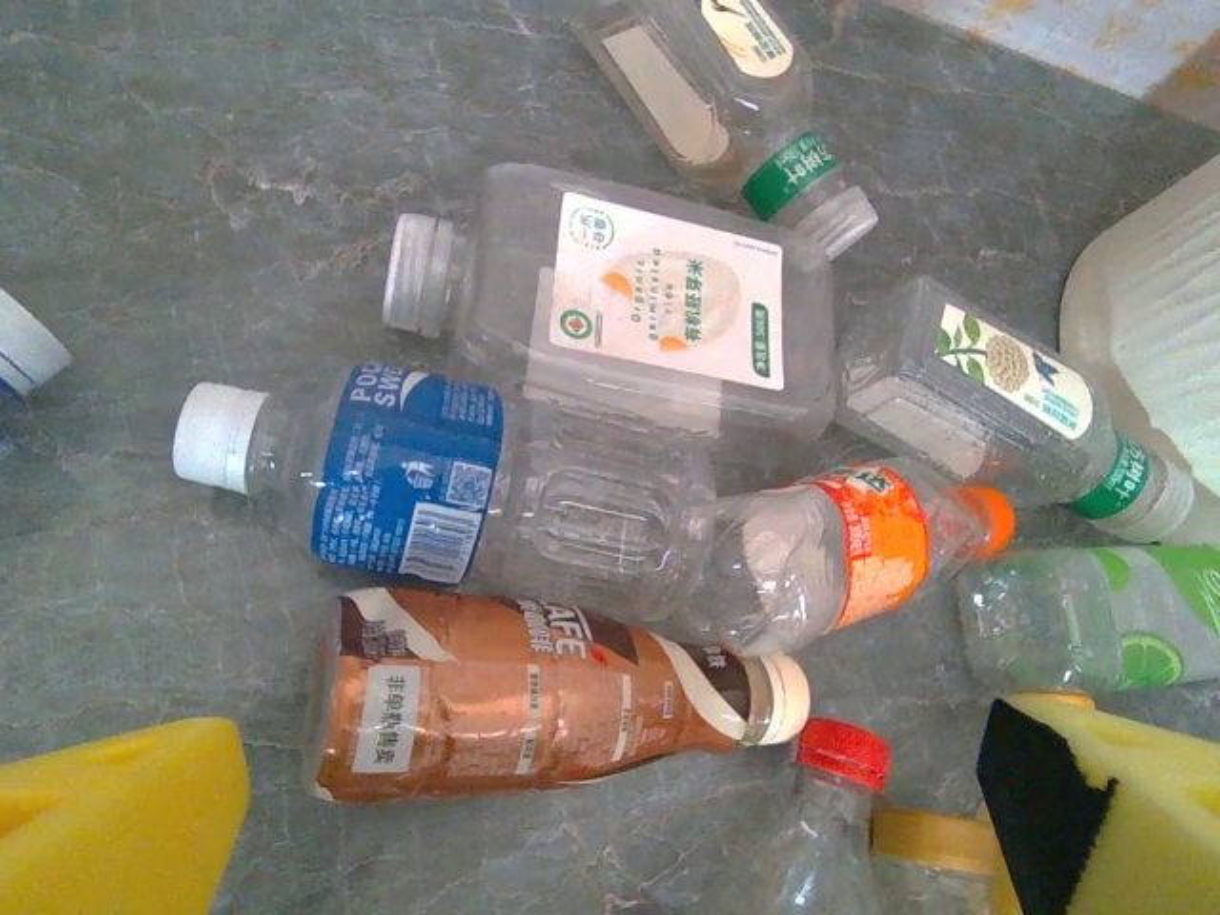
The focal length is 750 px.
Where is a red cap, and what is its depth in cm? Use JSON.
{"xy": [841, 748], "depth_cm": 24.9}
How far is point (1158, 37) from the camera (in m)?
0.444
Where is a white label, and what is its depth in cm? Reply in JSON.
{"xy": [654, 290], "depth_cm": 26.4}
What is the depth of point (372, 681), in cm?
18.9
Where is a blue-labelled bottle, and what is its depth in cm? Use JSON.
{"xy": [408, 475], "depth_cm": 20.8}
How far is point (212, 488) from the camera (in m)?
0.250
